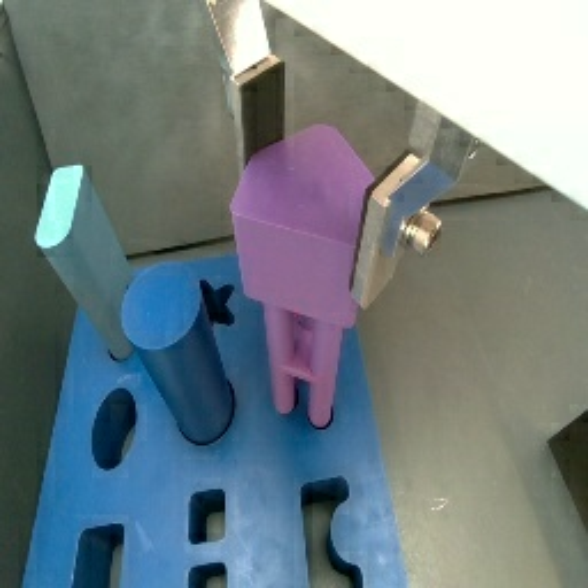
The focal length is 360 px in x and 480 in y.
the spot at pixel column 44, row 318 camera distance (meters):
0.327
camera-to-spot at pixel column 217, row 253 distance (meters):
0.390
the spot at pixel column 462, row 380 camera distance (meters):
0.317
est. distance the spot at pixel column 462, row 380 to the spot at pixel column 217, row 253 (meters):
0.259
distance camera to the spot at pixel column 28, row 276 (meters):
0.317
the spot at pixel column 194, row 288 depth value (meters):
0.184
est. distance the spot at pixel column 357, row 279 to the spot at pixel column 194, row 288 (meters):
0.085
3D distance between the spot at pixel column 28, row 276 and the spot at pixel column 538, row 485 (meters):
0.445
